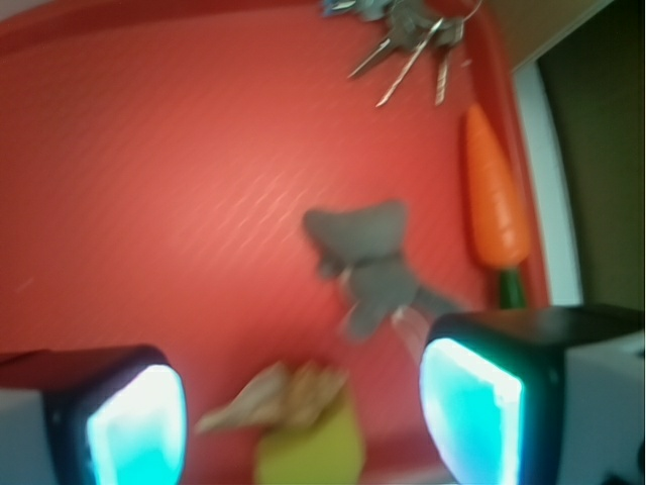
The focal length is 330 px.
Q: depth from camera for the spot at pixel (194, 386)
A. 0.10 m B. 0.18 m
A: B. 0.18 m
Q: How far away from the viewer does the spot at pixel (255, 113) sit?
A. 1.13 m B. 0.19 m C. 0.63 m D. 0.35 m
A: B. 0.19 m
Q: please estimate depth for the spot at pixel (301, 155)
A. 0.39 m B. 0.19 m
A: B. 0.19 m
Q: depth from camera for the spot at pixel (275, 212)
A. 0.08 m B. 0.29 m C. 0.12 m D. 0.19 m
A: D. 0.19 m
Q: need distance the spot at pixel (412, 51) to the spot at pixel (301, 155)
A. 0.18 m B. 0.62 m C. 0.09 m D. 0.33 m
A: C. 0.09 m
